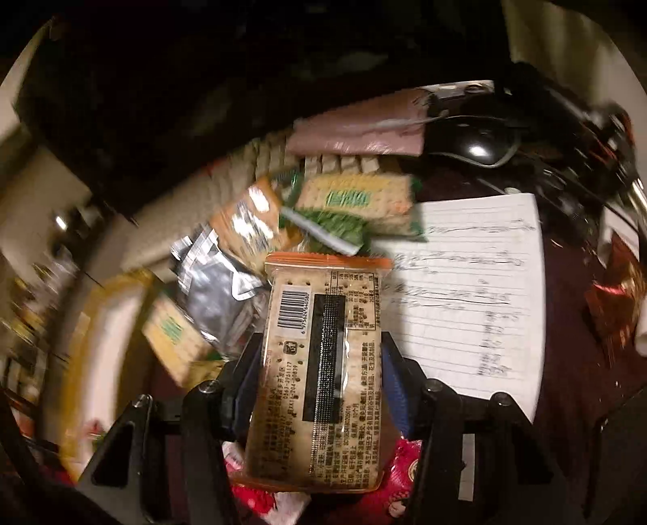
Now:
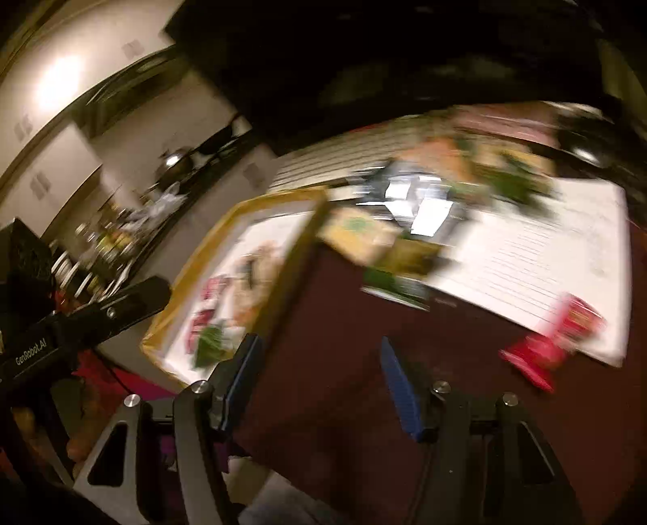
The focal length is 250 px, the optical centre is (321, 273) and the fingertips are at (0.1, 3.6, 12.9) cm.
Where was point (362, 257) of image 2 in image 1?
[174, 372]
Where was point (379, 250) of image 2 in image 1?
[185, 366]
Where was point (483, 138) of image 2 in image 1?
[314, 165]
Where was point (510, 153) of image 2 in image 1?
[345, 183]
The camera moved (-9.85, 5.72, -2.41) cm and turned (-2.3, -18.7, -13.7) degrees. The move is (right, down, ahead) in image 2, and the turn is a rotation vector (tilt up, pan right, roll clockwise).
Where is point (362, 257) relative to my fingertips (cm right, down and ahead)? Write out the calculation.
Match in image 1: (174, 372)
Lens distortion: too large to triangulate
Estimated depth ≈ 19.9 cm
Right of the camera = (x - centre x) × depth / focal length = (362 - 321) × 19.9 / 250 = 3.3 cm
Down from the camera = (y - centre y) × depth / focal length = (257 - 273) × 19.9 / 250 = -1.3 cm
Offset = (right, down, depth) - fingertips = (3.3, -1.3, 19.9) - (0.1, 3.6, 12.9) = (3.2, -4.9, 7.0) cm
Would closing now pinch that exact spot? no
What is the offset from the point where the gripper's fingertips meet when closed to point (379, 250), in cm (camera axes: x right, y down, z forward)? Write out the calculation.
Match in image 1: (185, 366)
Lens distortion: too large to triangulate
Estimated depth ≈ 19.3 cm
Right of the camera = (x - centre x) × depth / focal length = (379 - 321) × 19.3 / 250 = 4.5 cm
Down from the camera = (y - centre y) × depth / focal length = (250 - 273) × 19.3 / 250 = -1.8 cm
Offset = (right, down, depth) - fingertips = (4.5, -1.8, 19.3) - (0.1, 3.6, 12.9) = (4.4, -5.4, 6.4) cm
Would closing now pinch that exact spot? no
